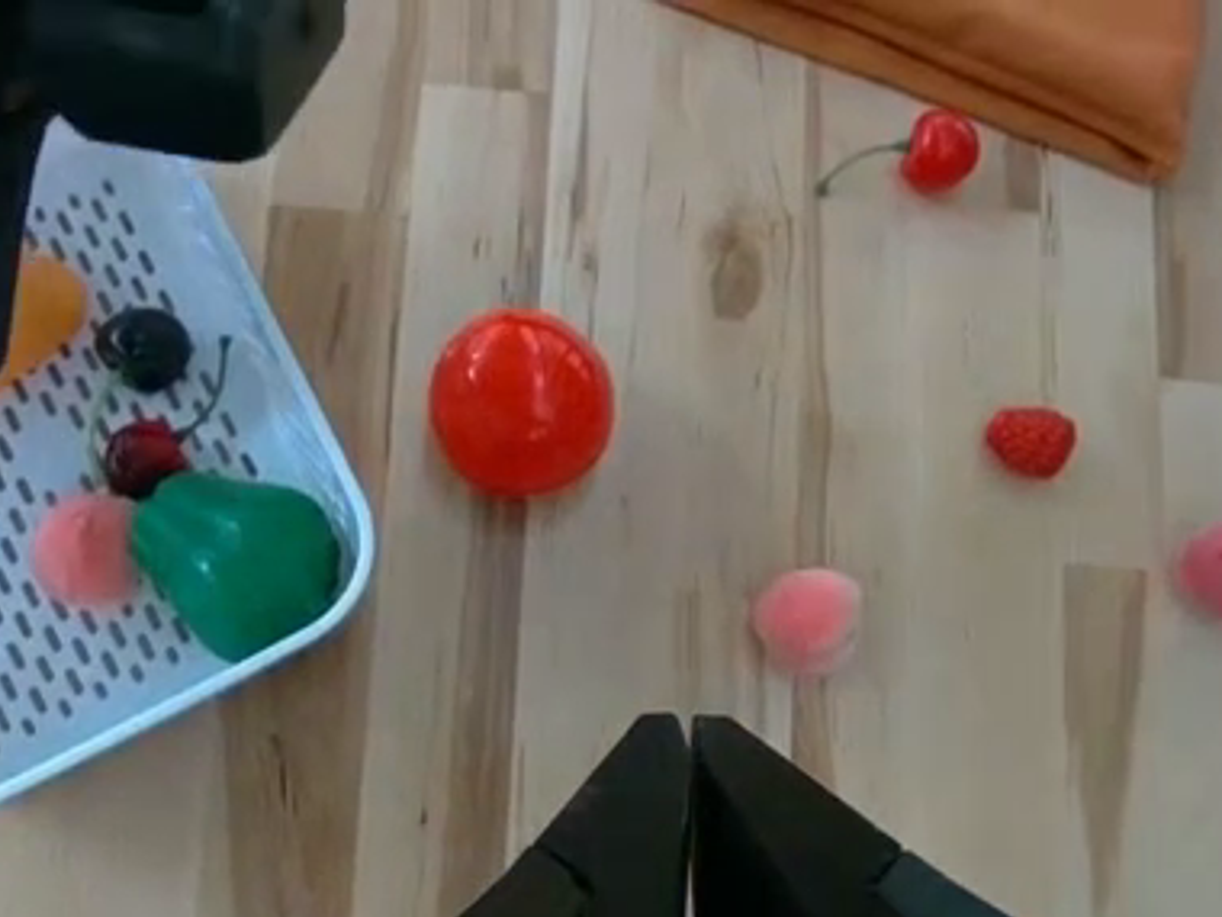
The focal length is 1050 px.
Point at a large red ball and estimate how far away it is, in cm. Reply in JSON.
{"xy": [519, 381], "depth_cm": 29.5}
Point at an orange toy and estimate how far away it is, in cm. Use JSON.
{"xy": [46, 284], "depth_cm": 29.9}
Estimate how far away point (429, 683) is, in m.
0.318
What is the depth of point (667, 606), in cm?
33.2
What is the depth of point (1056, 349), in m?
0.365
